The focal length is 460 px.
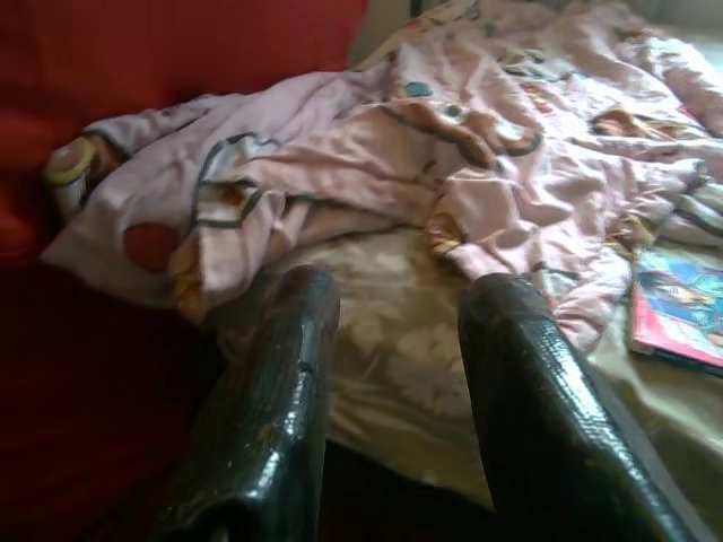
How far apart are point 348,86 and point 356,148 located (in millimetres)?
346

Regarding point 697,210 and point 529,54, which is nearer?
point 697,210

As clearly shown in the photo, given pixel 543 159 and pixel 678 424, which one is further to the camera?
pixel 543 159

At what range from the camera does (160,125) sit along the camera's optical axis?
57.8 centimetres

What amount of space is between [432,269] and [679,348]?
0.248 metres

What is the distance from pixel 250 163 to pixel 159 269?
16.6 centimetres

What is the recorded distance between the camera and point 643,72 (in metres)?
0.936

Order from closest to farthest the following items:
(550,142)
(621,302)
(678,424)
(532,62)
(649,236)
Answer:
(678,424)
(621,302)
(649,236)
(550,142)
(532,62)

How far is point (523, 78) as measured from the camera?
3.084 ft

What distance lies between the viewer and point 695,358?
1.364 ft

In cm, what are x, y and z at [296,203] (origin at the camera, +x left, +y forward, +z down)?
(7.8, 52.1, -8.0)

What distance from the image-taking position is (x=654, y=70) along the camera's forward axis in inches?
37.20

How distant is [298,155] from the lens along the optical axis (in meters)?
0.542

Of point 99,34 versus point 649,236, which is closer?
point 99,34

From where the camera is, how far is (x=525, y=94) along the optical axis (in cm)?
88.1

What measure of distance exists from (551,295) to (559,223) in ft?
0.429

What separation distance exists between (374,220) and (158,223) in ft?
0.819

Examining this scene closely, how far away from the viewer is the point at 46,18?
0.420 m

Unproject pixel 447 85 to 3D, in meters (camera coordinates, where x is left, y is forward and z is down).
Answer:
(-0.166, 0.896, -0.374)

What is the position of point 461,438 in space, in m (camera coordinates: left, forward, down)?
(-0.104, 0.485, 0.176)

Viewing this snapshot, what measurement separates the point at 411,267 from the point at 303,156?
0.609 feet

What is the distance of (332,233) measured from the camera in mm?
529

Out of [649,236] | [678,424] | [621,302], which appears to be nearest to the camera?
[678,424]
